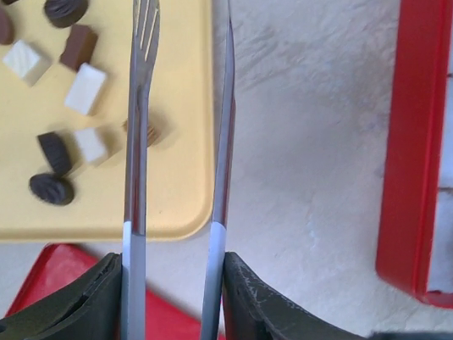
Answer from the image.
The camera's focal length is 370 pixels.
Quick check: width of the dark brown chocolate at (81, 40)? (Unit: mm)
Around 20 mm, I'd say.
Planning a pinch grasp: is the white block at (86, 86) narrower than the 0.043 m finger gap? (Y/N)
Y
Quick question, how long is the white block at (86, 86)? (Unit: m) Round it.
I'd guess 0.04 m.
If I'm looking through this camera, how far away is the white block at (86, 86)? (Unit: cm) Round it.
Roughly 28 cm.
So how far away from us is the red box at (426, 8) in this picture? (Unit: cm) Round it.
25 cm, roughly.
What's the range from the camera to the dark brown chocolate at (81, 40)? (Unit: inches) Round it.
It's about 11 in away.
